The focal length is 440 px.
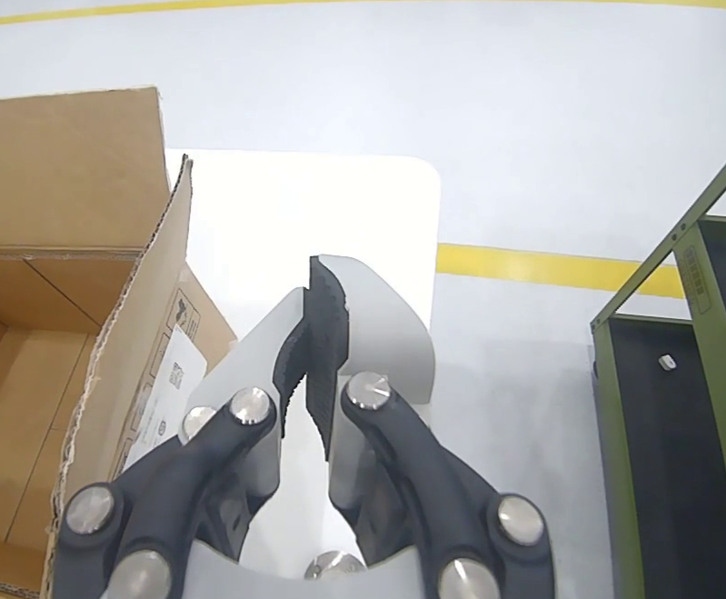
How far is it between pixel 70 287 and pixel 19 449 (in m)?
0.186

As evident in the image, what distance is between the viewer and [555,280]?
1.198 metres

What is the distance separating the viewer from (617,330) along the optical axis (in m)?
0.973

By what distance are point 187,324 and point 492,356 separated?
2.933 feet

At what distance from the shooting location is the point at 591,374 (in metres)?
1.068

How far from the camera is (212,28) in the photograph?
1912mm

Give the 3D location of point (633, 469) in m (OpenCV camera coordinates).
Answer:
(0.500, 0.318, 0.846)

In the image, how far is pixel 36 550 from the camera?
0.359 meters

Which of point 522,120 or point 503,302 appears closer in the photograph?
point 503,302

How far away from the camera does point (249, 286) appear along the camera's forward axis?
497 millimetres

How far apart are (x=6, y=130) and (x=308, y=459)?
1.231 feet

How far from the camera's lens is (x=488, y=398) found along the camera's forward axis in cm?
104.6

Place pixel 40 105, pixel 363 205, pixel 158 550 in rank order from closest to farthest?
pixel 158 550, pixel 40 105, pixel 363 205

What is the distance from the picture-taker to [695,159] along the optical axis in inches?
55.20

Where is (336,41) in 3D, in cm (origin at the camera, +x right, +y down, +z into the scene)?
(-12.3, -109.4, 180.8)

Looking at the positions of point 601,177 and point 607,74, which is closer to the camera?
point 601,177

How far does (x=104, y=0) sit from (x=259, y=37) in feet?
3.542

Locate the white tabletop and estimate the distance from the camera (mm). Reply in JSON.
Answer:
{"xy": [312, 208], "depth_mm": 552}
